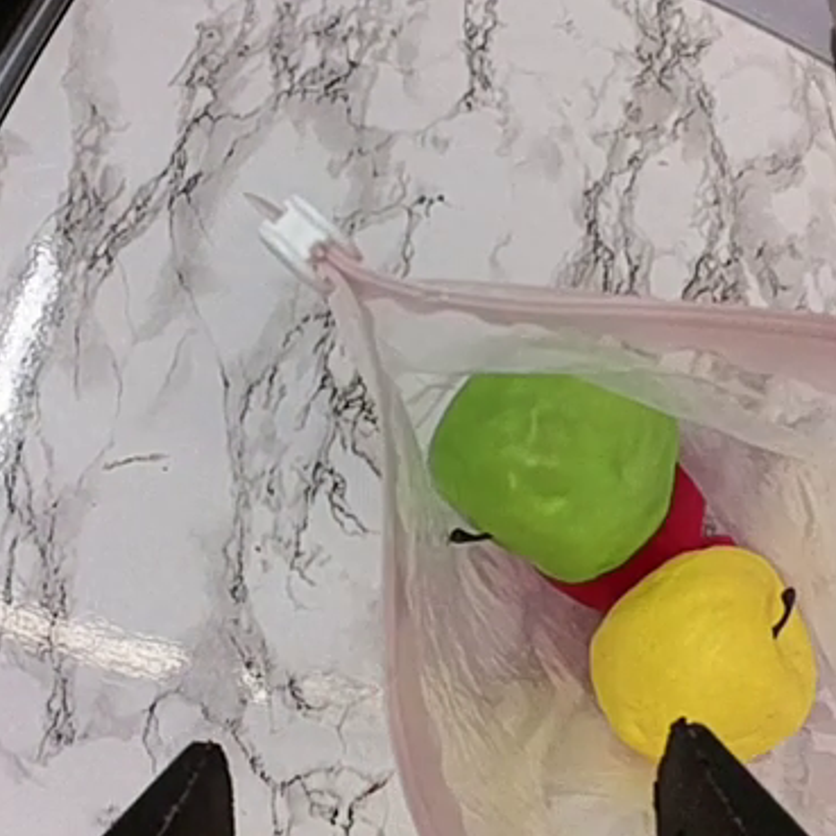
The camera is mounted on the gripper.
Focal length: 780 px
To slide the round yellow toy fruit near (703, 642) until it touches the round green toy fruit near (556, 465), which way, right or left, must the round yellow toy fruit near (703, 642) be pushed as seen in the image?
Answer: Left.
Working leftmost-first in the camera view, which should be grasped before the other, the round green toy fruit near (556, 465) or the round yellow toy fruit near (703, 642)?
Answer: The round green toy fruit.
